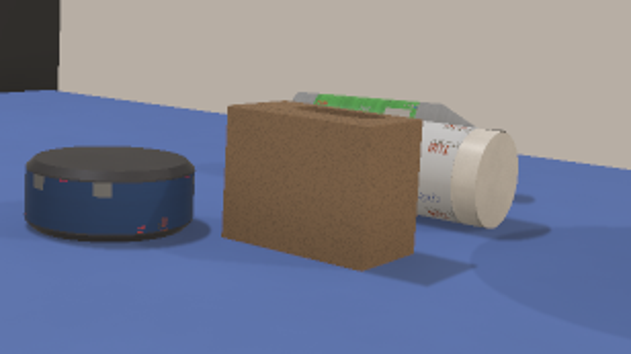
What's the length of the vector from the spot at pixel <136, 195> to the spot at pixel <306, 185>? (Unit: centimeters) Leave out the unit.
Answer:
8
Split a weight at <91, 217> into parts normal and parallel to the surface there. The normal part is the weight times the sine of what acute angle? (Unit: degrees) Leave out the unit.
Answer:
0
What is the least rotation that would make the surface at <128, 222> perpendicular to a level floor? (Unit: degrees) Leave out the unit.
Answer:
0
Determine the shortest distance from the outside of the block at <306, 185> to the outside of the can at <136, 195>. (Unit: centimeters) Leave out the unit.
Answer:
2
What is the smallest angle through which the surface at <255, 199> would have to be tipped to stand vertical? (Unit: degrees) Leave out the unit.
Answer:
0
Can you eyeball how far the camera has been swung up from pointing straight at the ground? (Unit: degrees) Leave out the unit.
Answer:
80
